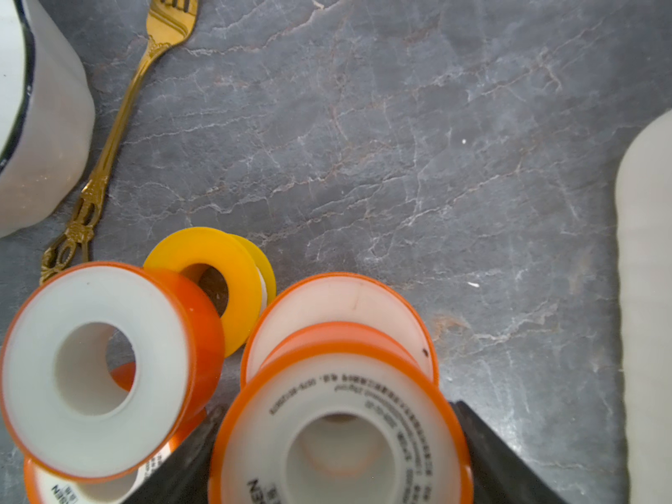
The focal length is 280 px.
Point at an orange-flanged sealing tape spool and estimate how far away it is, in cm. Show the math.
Location: (90, 429)
Opposite edges: (36, 291), (173, 435)
Size in pixels = √((173 − 36)² + (435 − 291)²) = 199 px
Real size ≈ 7.1 cm
Depth = focal length × real size / size in pixels = 280 × 7.1 / 199 = 10.0 cm
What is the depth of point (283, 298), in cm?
10.6
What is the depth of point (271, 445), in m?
0.07
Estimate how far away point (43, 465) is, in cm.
9.9
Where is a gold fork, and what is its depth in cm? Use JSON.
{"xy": [177, 22], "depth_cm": 15.4}
